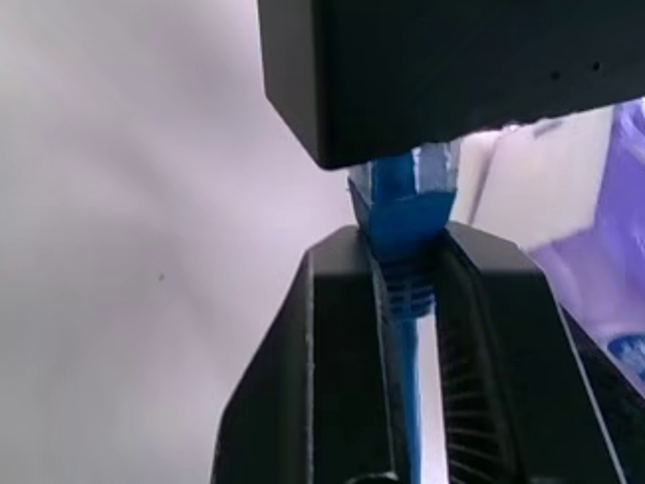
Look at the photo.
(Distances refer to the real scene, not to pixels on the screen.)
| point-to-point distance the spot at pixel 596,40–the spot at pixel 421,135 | 1.8 cm |
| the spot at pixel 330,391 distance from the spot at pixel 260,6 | 3.8 cm |
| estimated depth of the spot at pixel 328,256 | 8.4 cm |
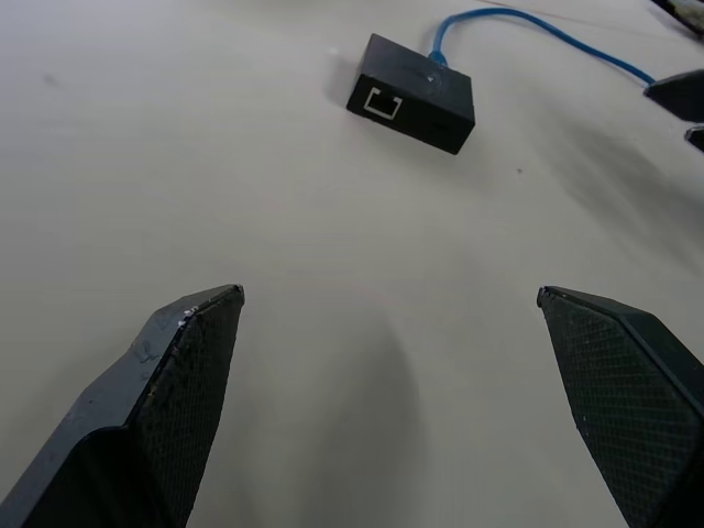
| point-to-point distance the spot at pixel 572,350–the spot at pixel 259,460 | 7.0 cm |
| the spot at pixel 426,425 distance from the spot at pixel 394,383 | 1.4 cm |
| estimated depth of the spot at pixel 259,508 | 8.8 cm |
